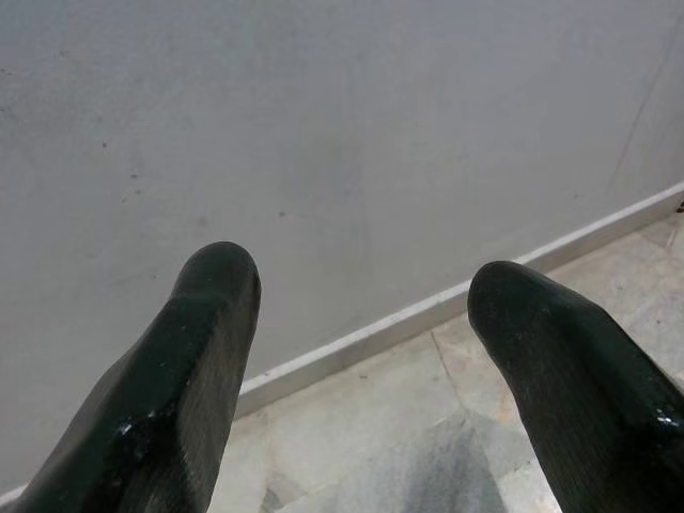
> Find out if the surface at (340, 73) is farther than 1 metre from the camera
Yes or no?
No
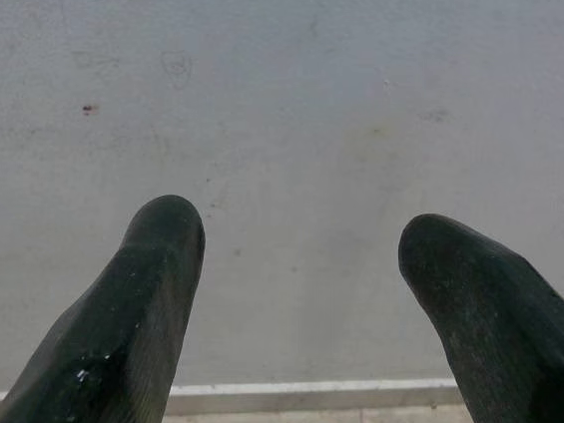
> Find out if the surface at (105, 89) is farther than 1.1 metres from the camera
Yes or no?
No
